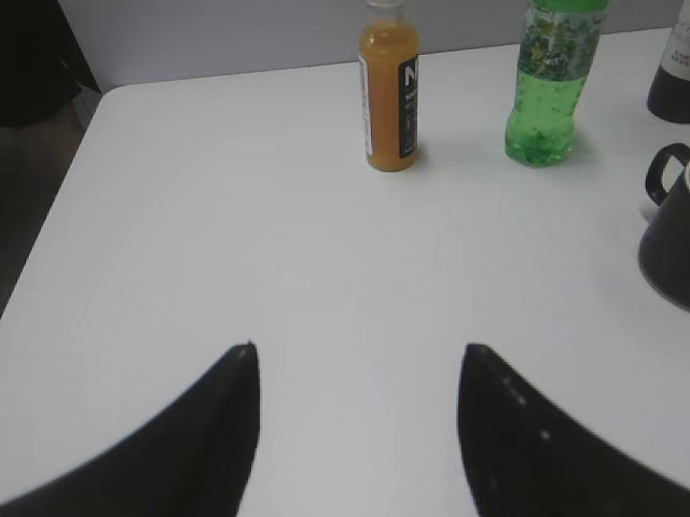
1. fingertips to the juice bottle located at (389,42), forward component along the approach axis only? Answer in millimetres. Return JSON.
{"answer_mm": 326}
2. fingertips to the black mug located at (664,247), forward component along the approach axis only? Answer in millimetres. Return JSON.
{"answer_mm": 229}
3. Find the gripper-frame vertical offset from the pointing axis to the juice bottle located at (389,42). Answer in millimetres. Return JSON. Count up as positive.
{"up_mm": 74}
